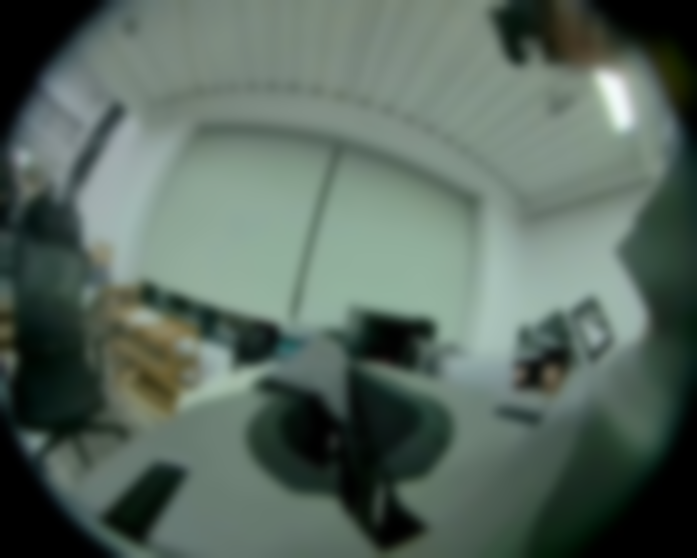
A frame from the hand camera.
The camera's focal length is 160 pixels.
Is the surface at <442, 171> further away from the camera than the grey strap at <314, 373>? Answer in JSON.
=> {"result": true}
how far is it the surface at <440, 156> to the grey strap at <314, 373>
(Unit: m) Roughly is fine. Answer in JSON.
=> {"result_m": 2.1}
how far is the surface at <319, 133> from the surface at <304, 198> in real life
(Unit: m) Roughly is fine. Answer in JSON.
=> {"result_m": 0.8}
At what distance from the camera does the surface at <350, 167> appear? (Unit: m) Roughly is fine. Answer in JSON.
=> {"result_m": 1.4}
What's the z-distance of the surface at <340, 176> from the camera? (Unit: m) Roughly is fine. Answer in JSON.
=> {"result_m": 1.4}
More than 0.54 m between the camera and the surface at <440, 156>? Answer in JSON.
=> {"result": true}
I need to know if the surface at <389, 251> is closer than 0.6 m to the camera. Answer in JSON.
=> {"result": false}
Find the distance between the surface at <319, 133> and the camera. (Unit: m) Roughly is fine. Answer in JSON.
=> {"result_m": 1.3}
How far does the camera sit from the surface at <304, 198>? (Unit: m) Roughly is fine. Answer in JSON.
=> {"result_m": 1.3}
